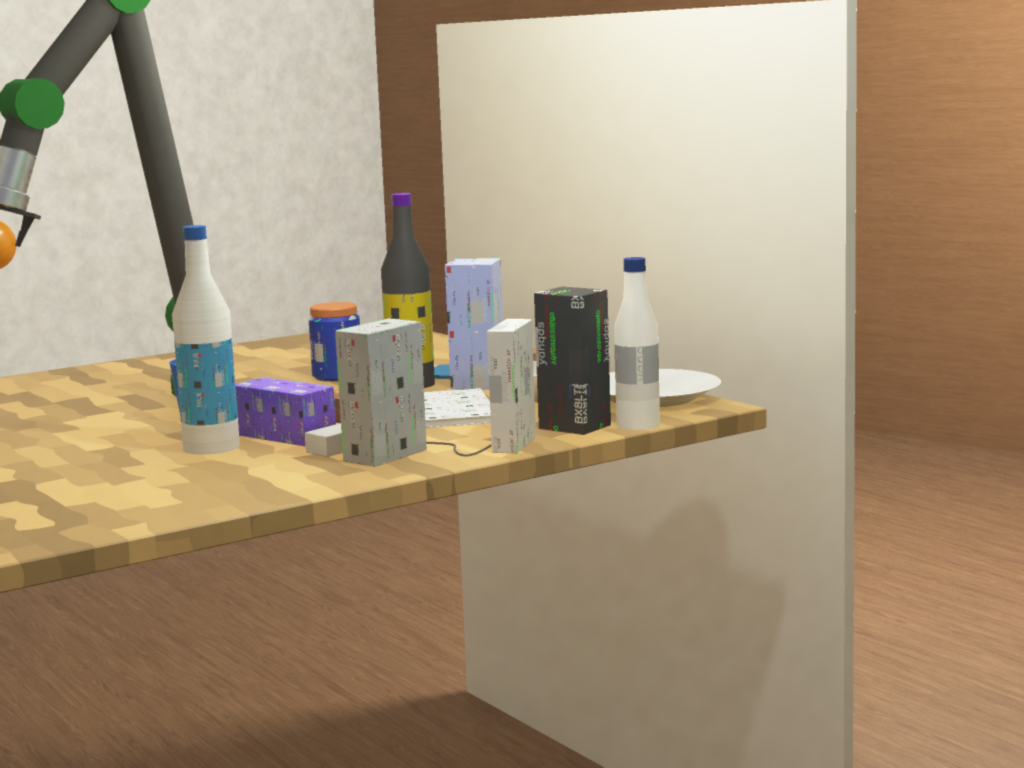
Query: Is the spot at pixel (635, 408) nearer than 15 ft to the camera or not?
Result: yes
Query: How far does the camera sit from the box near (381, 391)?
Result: Close to 6.8 ft.
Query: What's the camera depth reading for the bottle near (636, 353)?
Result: I'd estimate 7.2 ft.
